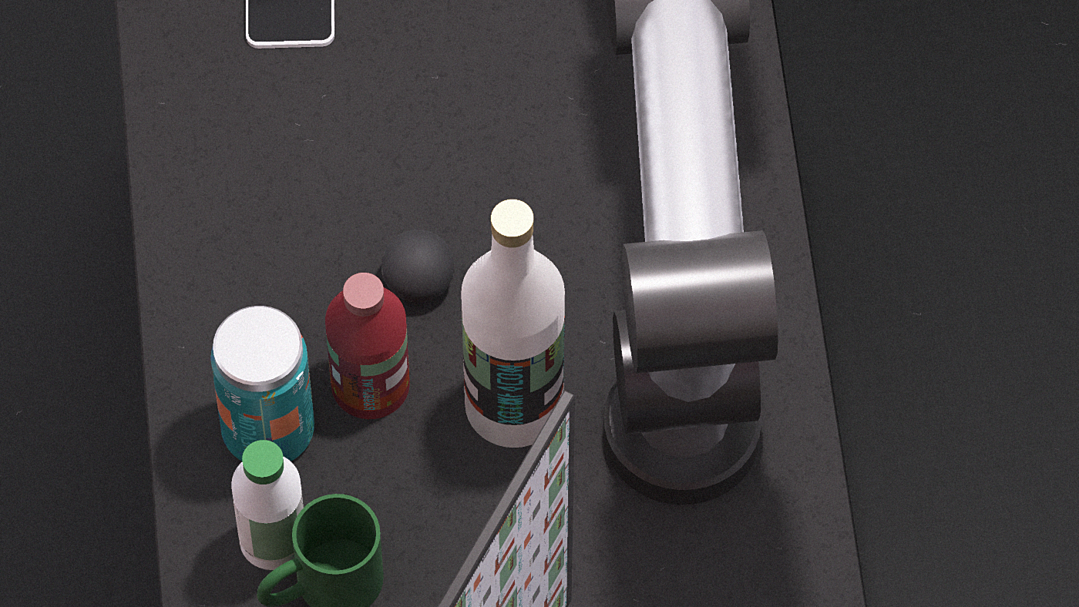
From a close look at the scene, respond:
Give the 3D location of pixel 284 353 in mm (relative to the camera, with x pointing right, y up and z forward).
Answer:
(-188, -37, 3288)

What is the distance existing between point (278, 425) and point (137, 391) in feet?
2.770

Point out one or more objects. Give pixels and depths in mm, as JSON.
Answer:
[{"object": "bottle", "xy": [512, 333], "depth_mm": 3245}]

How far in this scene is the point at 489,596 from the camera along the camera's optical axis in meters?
2.942

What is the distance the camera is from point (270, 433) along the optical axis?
3346 mm

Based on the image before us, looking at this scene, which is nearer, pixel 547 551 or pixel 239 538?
pixel 547 551

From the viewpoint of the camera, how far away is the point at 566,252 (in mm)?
3491

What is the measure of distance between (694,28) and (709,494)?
14.54 inches

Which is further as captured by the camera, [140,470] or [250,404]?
[140,470]

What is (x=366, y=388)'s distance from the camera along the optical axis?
3376 millimetres

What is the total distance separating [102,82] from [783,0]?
669mm

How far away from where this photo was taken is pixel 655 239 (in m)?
3.154

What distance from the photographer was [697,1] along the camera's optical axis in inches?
128.58

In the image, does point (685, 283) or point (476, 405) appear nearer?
point (685, 283)

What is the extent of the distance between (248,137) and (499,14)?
0.230 m

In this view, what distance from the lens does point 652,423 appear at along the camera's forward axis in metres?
3.286

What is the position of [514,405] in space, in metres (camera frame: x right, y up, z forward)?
(-0.019, -0.077, 3.347)

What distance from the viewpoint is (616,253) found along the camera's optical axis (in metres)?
3.491
